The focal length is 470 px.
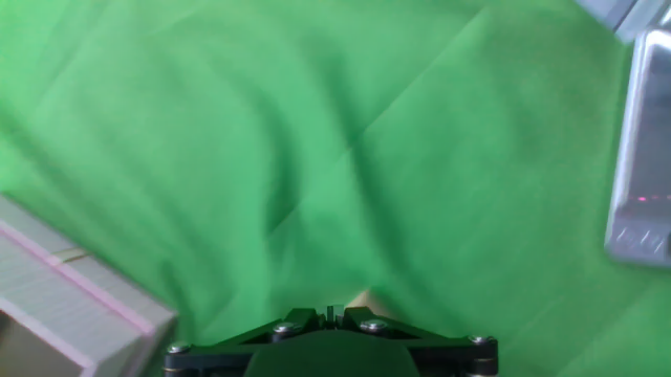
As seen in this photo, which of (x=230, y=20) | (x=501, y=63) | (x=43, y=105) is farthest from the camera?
(x=43, y=105)

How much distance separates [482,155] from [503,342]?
11.2cm

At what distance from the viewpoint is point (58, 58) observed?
0.31m

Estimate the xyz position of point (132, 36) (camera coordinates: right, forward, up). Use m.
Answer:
(-0.131, 0.304, 0.095)

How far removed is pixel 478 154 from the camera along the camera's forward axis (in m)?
0.28

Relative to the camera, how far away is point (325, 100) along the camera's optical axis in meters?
0.29

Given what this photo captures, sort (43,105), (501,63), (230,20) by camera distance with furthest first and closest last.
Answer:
(43,105)
(230,20)
(501,63)

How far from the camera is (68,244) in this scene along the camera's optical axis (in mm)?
315

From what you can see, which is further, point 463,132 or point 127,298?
point 127,298

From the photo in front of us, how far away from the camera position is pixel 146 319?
307 mm

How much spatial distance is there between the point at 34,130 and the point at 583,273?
35.7 cm

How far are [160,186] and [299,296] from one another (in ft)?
0.37

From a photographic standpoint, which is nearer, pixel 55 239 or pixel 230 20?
pixel 230 20

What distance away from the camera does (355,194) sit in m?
0.29

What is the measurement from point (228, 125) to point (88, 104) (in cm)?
9.5

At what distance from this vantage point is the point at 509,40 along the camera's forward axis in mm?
272

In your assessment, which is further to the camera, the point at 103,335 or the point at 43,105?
the point at 43,105

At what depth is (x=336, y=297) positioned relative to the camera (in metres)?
0.29

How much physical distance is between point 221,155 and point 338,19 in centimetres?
11.0

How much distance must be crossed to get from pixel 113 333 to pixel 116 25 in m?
0.19

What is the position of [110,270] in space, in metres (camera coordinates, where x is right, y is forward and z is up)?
(-0.150, 0.313, -0.057)

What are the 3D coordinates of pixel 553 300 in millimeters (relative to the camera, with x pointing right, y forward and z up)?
(125, 277, -67)

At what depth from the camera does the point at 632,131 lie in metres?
0.26
